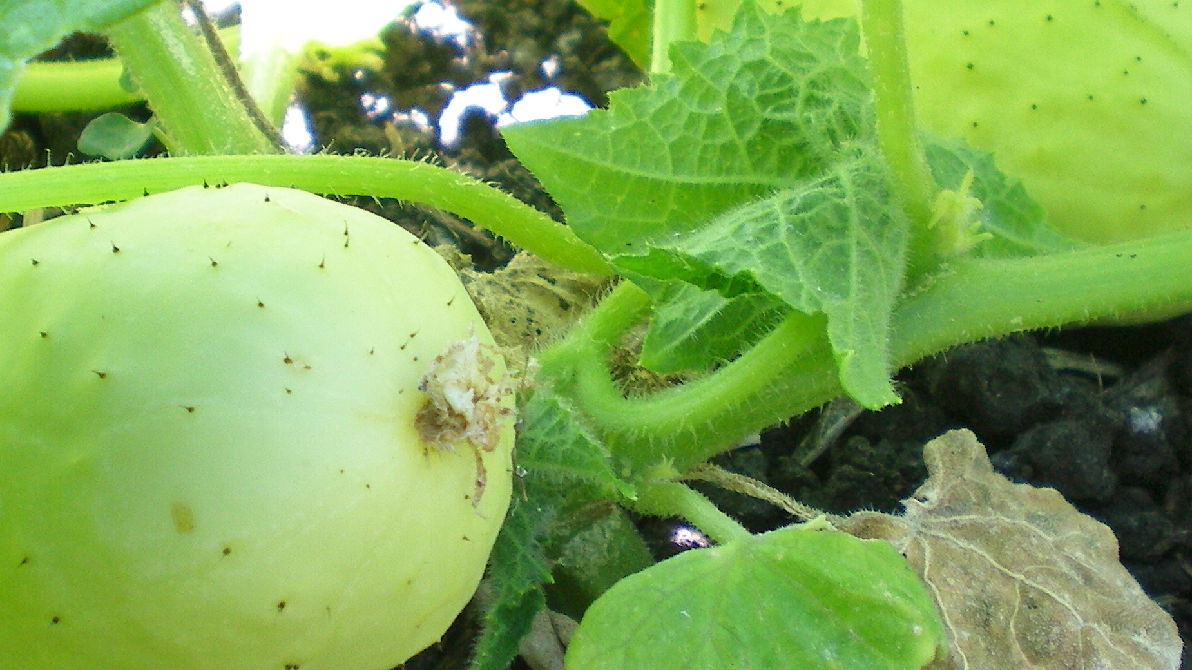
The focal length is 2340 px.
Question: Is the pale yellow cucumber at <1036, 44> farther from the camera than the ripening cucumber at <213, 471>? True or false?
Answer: True

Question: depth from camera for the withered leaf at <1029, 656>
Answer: About 31.6 cm

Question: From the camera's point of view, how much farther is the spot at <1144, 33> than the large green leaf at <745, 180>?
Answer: About 5.1 cm

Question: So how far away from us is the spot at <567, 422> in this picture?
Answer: About 32.3 cm

